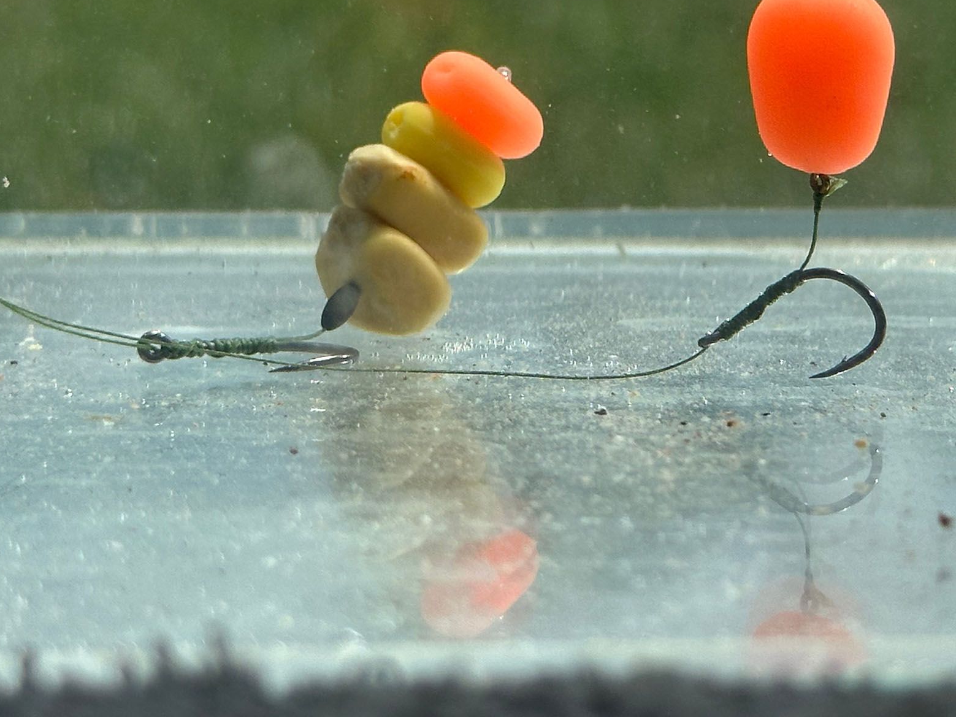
Question: Which is closer: the point at (x=458, y=579), the fishing hook seen at (x=793, y=285)?
Answer: the point at (x=458, y=579)

Question: Report the point-to-point distance between the fishing hook seen at (x=793, y=285) and the point at (x=416, y=583). (Unit: mm)
Answer: approximately 41 millimetres

Question: Say whether the point at (x=403, y=146) is located less than 300 millimetres from the camera that shot this.
Answer: yes

Question: If I'm looking through this camera, how far away is the point at (x=398, y=245)? (Unit: mm)
Answer: approximately 121 millimetres

